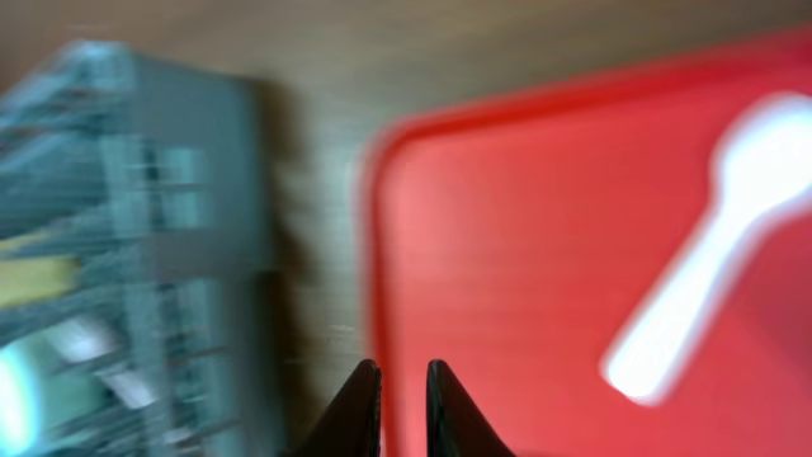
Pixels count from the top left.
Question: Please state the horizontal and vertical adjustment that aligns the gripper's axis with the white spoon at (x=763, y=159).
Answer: 6.7 inches to the right and 0.8 inches up

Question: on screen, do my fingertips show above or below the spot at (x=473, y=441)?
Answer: above

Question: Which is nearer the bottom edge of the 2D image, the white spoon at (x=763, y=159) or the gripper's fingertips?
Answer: the gripper's fingertips

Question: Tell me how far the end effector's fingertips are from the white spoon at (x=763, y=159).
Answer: 8.2 inches

